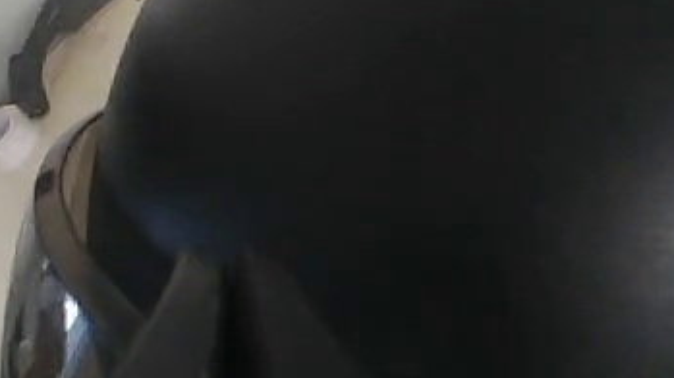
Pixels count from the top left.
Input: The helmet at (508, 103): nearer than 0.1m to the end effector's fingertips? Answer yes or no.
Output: yes
